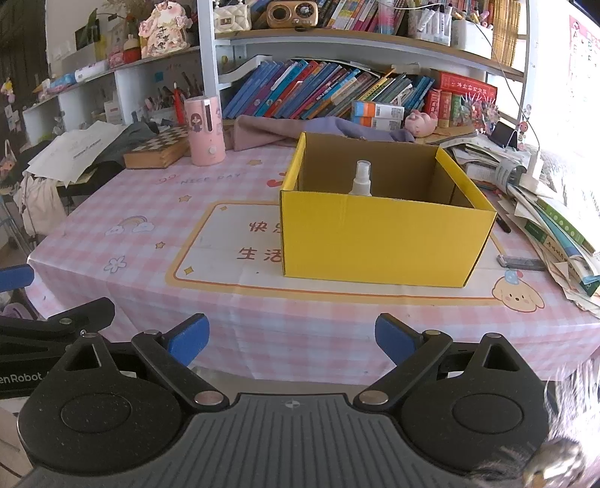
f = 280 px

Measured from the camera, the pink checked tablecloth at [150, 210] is 48.2 centimetres away.
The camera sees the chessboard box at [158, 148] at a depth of 62.6 centimetres.
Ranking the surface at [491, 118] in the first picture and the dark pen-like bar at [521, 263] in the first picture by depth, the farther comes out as the surface at [491, 118] in the first picture.
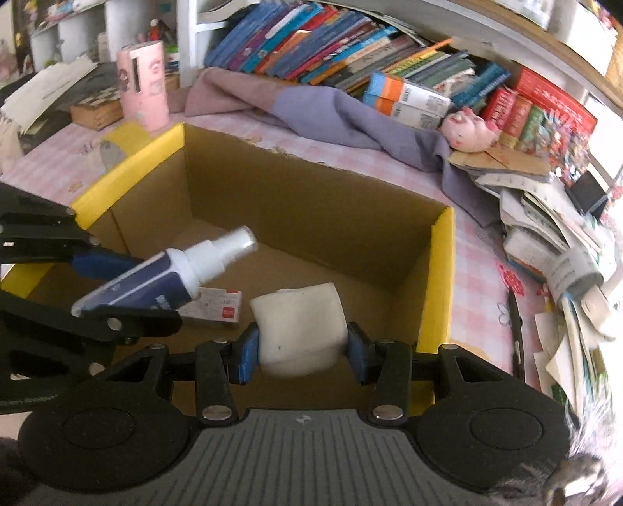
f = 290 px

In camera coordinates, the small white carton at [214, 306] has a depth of 23.2 centimetres.
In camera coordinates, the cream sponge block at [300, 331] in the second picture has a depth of 13.0 centimetres.
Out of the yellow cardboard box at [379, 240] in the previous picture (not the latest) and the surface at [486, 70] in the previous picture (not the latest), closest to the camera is the yellow cardboard box at [379, 240] in the previous picture (not the latest).
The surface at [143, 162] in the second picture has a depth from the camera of 19.9 centimetres.
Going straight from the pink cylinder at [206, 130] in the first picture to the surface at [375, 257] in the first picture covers 48.3 centimetres.
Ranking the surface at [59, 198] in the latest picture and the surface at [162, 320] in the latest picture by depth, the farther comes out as the surface at [59, 198] in the latest picture.
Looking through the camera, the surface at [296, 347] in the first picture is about 33.0 centimetres away.
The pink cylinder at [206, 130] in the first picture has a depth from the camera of 57.6 centimetres.
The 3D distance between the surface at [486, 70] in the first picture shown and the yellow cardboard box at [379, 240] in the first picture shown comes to 80.1 centimetres.
